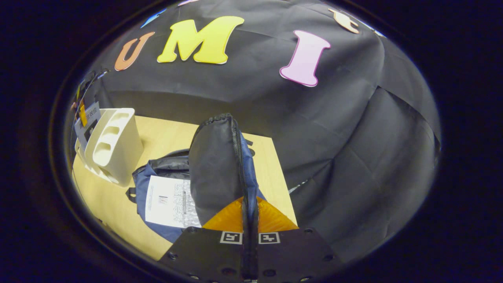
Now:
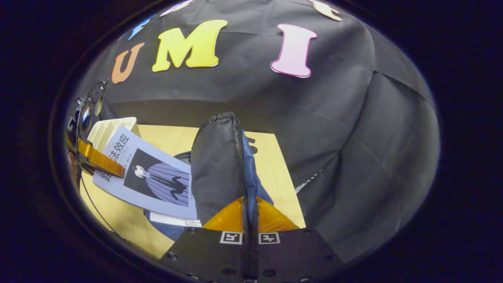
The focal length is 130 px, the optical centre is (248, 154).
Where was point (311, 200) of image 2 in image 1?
[300, 205]
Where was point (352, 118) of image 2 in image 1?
[349, 129]
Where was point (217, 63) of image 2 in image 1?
[225, 61]
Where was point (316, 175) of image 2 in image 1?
[307, 181]
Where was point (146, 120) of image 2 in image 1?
[144, 113]
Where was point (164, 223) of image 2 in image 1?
[160, 224]
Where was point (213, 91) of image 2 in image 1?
[217, 89]
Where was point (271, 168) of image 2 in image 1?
[266, 172]
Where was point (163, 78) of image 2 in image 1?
[167, 70]
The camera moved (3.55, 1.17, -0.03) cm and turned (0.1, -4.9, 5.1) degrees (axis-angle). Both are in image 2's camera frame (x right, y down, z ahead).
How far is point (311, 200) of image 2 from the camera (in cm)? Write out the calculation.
Same point in image 1: (300, 205)
Lens distortion: too large to triangulate
Depth: about 87.0 cm
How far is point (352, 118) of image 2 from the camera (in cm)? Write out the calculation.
Same point in image 1: (349, 129)
Lens distortion: too large to triangulate
Depth: about 52.1 cm
